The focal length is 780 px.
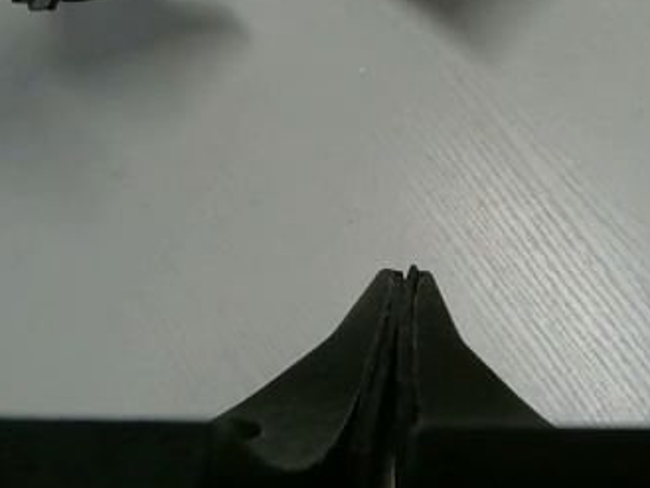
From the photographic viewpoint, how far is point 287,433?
7.6cm

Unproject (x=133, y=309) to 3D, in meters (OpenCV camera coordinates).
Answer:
(-0.102, 0.035, 0.440)

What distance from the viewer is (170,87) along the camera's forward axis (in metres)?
0.468

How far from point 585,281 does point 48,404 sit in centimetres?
29.1

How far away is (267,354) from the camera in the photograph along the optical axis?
417 millimetres

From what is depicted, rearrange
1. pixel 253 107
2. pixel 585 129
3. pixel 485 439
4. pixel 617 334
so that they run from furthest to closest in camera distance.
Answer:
pixel 253 107
pixel 585 129
pixel 617 334
pixel 485 439

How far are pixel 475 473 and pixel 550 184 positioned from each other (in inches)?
15.34

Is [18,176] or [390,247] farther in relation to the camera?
[18,176]

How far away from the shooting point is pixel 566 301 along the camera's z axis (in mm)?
387

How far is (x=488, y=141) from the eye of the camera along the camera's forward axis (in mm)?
416

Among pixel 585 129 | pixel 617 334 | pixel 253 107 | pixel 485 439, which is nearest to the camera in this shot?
pixel 485 439

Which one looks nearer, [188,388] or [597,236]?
[597,236]

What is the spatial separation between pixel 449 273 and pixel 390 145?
80 millimetres

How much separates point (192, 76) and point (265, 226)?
4.13 inches

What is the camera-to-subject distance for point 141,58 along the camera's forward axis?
47.7cm

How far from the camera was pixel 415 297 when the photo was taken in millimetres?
131

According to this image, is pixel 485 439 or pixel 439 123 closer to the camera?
pixel 485 439

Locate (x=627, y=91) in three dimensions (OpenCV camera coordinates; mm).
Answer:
(166, -83, 404)

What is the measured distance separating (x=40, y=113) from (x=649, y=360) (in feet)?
1.224

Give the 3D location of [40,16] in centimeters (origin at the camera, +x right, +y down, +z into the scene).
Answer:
(-17.5, -14.1, 50.0)

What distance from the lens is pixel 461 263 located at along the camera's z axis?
1.326 ft

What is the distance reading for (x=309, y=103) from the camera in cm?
44.5

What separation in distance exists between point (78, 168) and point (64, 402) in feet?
0.430
